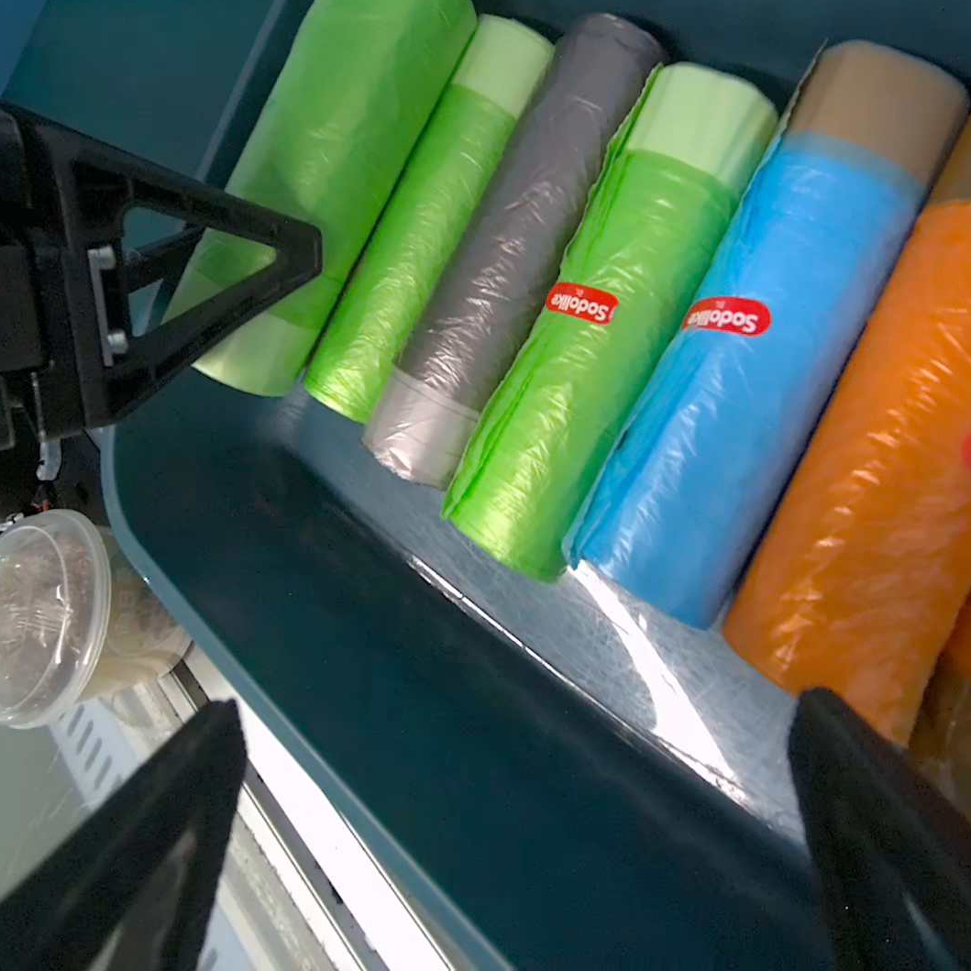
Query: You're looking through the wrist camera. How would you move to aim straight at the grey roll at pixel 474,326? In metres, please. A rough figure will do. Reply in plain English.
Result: Slide 0.01 m left and 0.02 m up.
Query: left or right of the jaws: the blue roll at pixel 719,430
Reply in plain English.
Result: That's right.
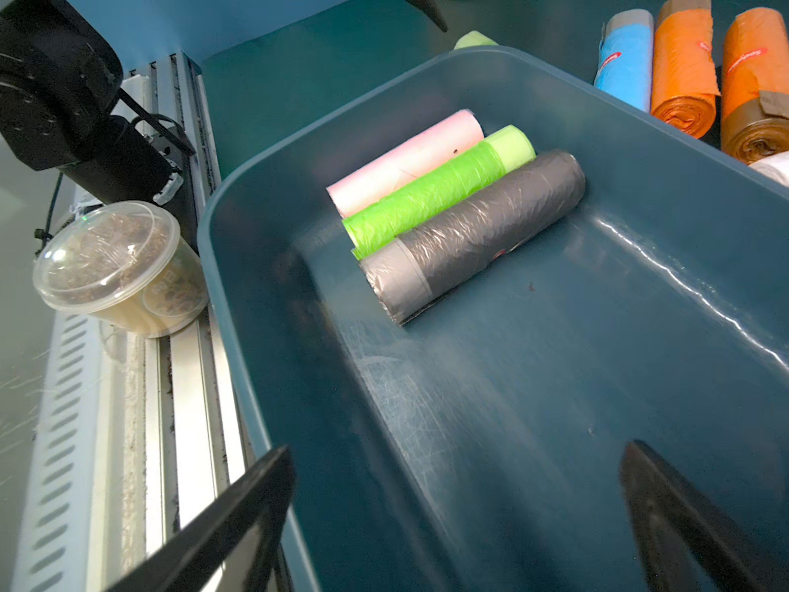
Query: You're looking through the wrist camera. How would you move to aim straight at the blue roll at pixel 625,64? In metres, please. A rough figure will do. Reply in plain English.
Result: Slide 0.15 m right and 0.12 m up.
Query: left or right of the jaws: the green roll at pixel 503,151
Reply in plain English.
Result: That's right.
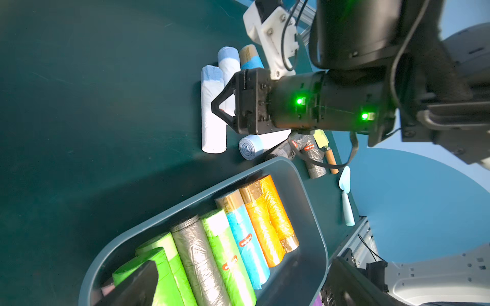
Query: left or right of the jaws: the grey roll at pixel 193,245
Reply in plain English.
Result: That's left.
